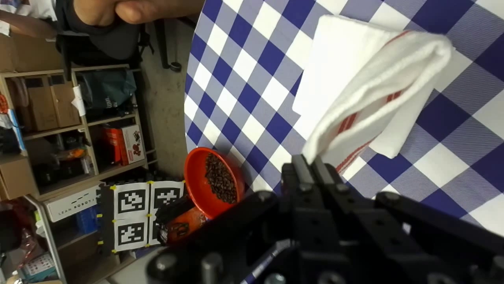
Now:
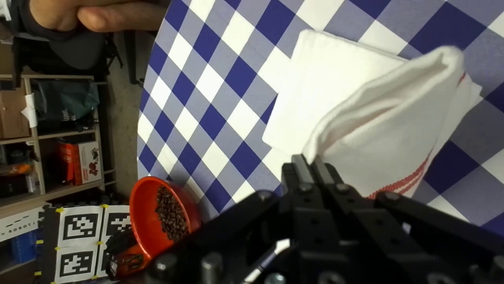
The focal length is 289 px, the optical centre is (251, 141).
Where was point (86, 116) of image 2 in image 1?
[126, 102]
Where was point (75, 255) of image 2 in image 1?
[129, 226]
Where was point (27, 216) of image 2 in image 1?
[87, 194]
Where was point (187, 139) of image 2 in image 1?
[228, 114]
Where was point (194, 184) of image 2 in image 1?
[236, 151]
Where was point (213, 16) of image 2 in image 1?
[244, 7]
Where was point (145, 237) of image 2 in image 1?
[199, 198]
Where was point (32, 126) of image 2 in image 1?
[81, 115]
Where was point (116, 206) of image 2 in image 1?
[160, 182]
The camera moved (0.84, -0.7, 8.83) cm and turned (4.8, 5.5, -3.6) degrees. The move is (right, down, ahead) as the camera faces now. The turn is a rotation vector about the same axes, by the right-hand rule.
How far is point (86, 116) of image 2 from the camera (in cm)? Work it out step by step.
In image 1: (126, 102)
Lens distortion: small
Without the rotation = (126, 102) rotated by (-4.8, -5.5, 3.6) degrees = (95, 116)
Shift in x = 95 - 86 = 9 px, too small to triangulate
Depth: about 194.7 cm
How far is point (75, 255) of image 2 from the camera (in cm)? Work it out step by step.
In image 1: (129, 226)
Lens distortion: small
Without the rotation = (129, 226) rotated by (-4.8, -5.5, 3.6) degrees = (84, 248)
Shift in x = 84 - 75 = 9 px, too small to triangulate
Depth: about 185.4 cm
